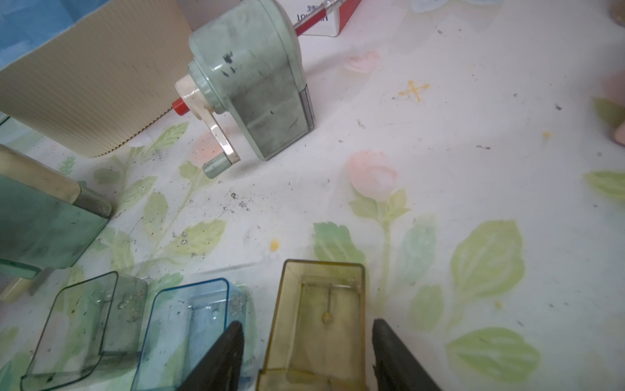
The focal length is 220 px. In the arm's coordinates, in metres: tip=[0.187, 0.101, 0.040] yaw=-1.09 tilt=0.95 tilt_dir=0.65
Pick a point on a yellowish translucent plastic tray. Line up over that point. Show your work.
Yellowish translucent plastic tray: at (325, 291)
Spot straight below the gripper: (323, 328)
Gap right in the picture ≈ 0.001 m
Gap up in the picture ≈ 0.020 m
Picture right, in the arm's axes = (cos(yaw), sin(yaw)) = (cos(-1.09), sin(-1.09)) = (0.462, -0.887)
Picture up, in the arm's axes = (-sin(yaw), cos(yaw)) = (0.887, 0.462)
Move = gap right · picture right + gap up · picture up = 0.001 · (0.462, -0.887) + 0.020 · (0.887, 0.462) = (0.018, 0.008) m
Target = tip + move = (0.187, 0.101) + (0.018, 0.008) = (0.205, 0.109) m
Distance to move = √(0.018² + 0.008²) = 0.01970 m
Already lined up (within 0.02 m)? 0.01970 < 0.02, so yes
